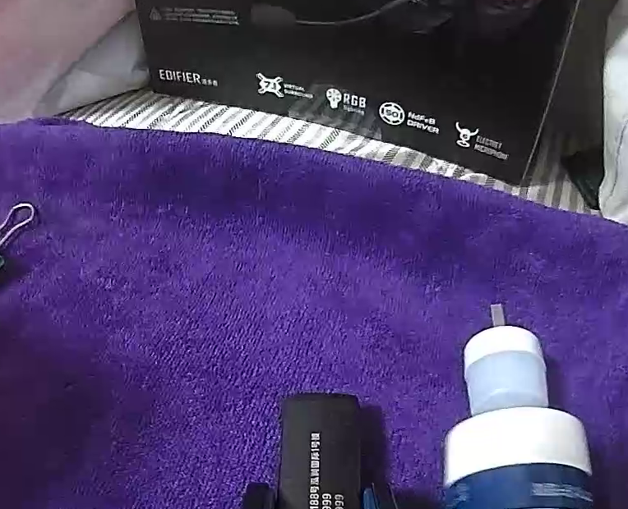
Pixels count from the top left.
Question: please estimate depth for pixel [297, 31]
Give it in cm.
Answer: 21.9 cm

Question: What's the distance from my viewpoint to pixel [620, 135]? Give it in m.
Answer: 0.172 m

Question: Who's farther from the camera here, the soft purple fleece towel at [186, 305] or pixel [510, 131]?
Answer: pixel [510, 131]

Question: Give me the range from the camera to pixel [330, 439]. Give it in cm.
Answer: 12.1 cm

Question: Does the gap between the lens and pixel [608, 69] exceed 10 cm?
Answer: yes

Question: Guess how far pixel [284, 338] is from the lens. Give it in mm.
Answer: 155 mm

